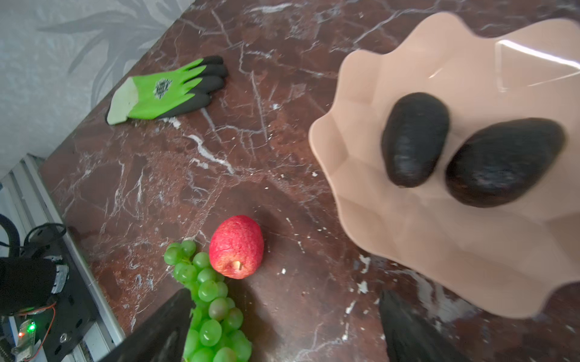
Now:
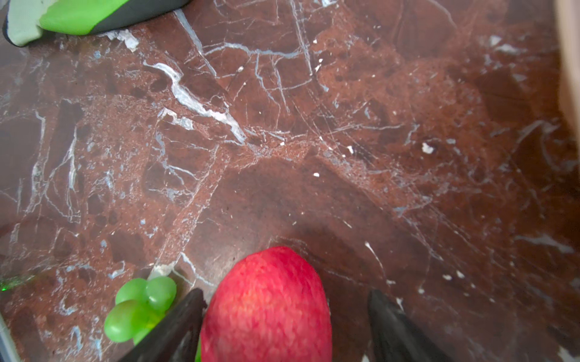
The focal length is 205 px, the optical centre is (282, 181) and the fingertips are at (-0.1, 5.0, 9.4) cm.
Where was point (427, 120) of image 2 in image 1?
[315, 162]
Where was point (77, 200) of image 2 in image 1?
[142, 207]
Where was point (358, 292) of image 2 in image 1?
[282, 240]
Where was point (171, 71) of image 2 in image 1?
[197, 139]
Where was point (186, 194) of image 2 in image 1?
[203, 201]
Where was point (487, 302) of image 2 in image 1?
[334, 239]
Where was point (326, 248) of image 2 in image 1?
[269, 221]
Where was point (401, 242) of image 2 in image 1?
[301, 216]
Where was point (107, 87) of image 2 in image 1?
[162, 147]
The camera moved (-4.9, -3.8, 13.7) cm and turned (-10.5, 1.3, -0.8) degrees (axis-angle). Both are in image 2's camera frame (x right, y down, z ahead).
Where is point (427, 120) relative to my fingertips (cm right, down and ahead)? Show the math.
Match in image 1: (315, 162)
Lens distortion: small
Without the rotation = (315, 162) rotated by (10.5, -1.3, 0.8) degrees = (312, 124)
Shift in x = 312 - 427 = -115 px
Pixels from centre = 312 - 282 = 30 px
Depth = (focal length * move right - pixels from centre * move ahead) / shift = (205 * (-4.9) - 30 * 13.7) / (-115) = (-1004.5 - 411) / (-115) = -1415.5 / (-115) = 12.3 cm
Right of the camera ~ 8.8 cm
Down from the camera ~ -3.5 cm
From the fingertips = (right, down, depth) - fingertips = (8.8, -3.5, 12.3) - (-0.1, 5.0, 9.4) = (8.9, -8.5, 2.9) cm
Would closing now pinch that exact spot? no
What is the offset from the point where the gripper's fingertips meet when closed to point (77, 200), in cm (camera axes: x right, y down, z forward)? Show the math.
Match in image 1: (142, 207)
Lens distortion: small
Without the rotation = (142, 207) rotated by (10.5, -1.3, 0.8) degrees = (136, 167)
Shift in x = 136 - 77 = 59 px
Pixels from centre = 136 - 282 = -146 px
Depth = (focal length * move right - pixels from centre * move ahead) / shift = (205 * (-4.9) - (-146) * 13.7) / 59 = (-1004.5 - (-2000.2)) / 59 = 995.7 / 59 = 16.9 cm
Right of the camera ~ -17.0 cm
Down from the camera ~ 1.4 cm
From the fingertips = (right, down, depth) - fingertips = (-17.0, 1.4, 16.9) - (-0.1, 5.0, 9.4) = (-16.9, -3.6, 7.5) cm
Would closing now pinch that exact spot? no
